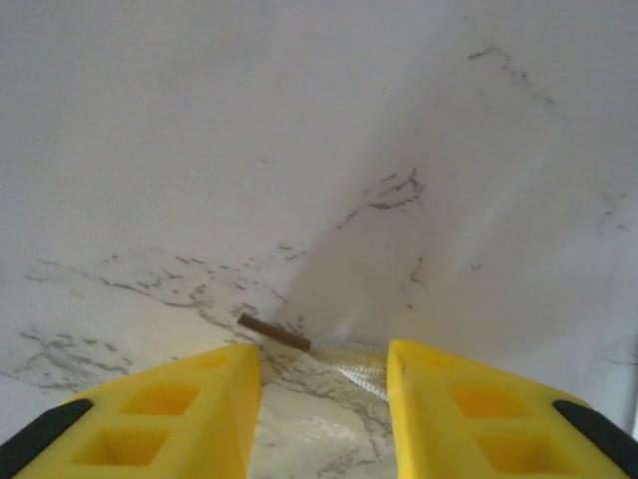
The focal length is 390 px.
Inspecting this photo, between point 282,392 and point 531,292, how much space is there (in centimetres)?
6.8

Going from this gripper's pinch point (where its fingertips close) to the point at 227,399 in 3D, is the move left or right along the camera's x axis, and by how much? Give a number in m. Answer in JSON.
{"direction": "left", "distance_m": 0.017}

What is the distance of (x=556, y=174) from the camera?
0.314 ft

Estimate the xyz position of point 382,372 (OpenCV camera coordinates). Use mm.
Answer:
(16, 33, 96)

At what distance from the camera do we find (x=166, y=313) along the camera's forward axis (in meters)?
0.087

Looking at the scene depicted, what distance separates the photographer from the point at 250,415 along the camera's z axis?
0.087 m

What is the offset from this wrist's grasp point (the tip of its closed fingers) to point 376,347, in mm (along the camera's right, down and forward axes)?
(13, -3, 0)

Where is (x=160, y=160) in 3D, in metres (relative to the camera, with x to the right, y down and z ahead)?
(-0.033, -0.016, 0.082)

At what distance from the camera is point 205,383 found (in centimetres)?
7.1

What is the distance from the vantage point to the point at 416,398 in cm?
6.9

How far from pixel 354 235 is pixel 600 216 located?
0.065 meters

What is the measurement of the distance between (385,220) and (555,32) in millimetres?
59

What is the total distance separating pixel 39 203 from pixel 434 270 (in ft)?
0.290

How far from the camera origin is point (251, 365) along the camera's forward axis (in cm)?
8.6

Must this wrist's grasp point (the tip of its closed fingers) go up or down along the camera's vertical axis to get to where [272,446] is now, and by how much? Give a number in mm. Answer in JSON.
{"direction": "down", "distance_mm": 22}

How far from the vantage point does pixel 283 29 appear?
0.082 metres

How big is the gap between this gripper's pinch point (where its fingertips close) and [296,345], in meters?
0.008

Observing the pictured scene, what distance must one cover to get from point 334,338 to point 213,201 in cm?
4.3

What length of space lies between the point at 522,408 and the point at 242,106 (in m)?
0.077

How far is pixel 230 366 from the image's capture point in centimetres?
7.7

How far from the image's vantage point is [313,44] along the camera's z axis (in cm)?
8.3

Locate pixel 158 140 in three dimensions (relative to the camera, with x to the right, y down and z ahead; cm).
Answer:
(-3.3, -2.0, 8.1)

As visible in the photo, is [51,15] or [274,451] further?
[274,451]

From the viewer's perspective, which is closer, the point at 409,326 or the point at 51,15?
the point at 51,15
